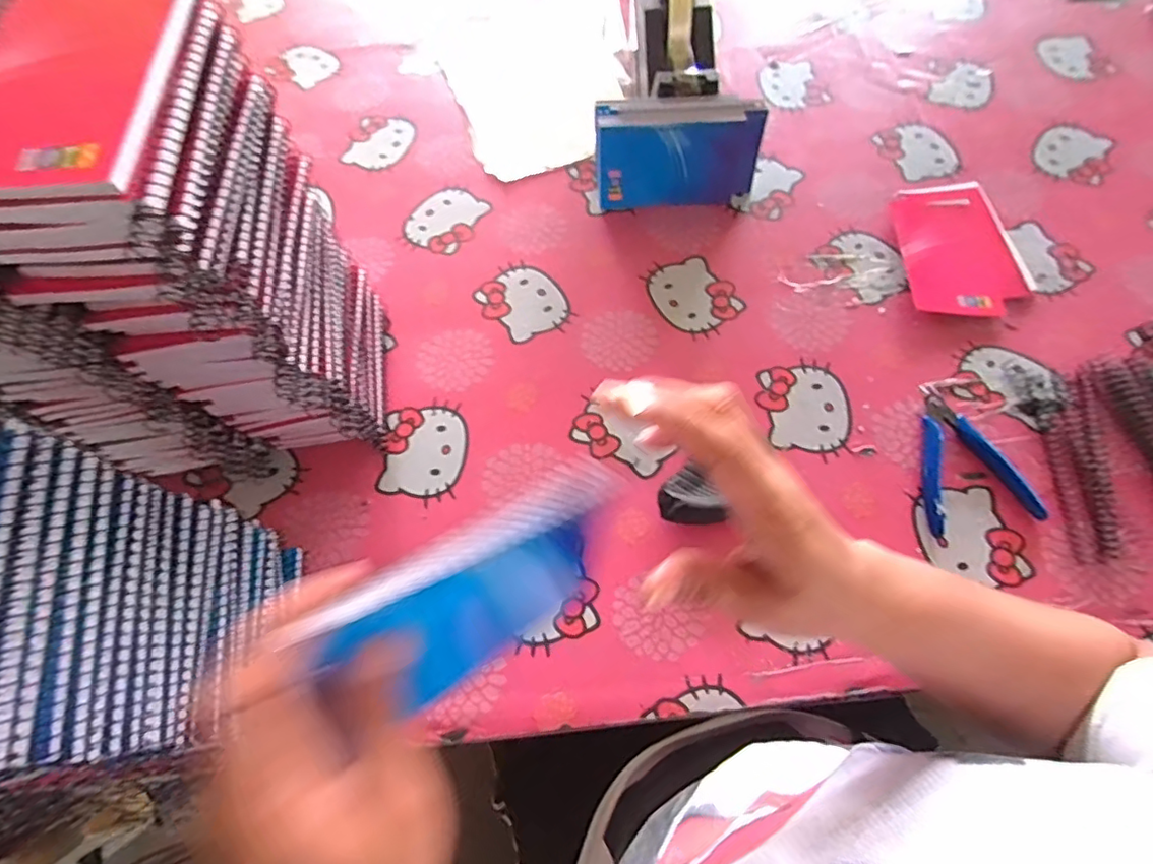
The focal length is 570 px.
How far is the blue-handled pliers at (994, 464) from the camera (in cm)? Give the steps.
Opposite edges: (939, 396), (939, 540)
Physical size parallel to the image plane ≈ 11.5 cm
Apparent size = 540 − 396 = 144 px
Depth = focal length × physical size ÷ apparent size = 570 × 11.5 ÷ 144 = 45.5 cm
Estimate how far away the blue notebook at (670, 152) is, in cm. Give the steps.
Opposite edges: (595, 155), (760, 148)
Physical size parallel to the image plane ≈ 15.6 cm
Apparent size = √((760 − 595)² + (155 − 148)²) = 165 px
Depth = focal length × physical size ÷ apparent size = 570 × 15.6 ÷ 165 = 53.9 cm
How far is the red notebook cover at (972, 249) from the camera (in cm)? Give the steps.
Opposite edges: (891, 199), (1036, 288)
Physical size parallel to the image plane ≈ 15.8 cm
Apparent size = √((1036 − 891)² + (288 − 199)²) = 170 px
Depth = focal length × physical size ÷ apparent size = 570 × 15.8 ÷ 170 = 53.0 cm
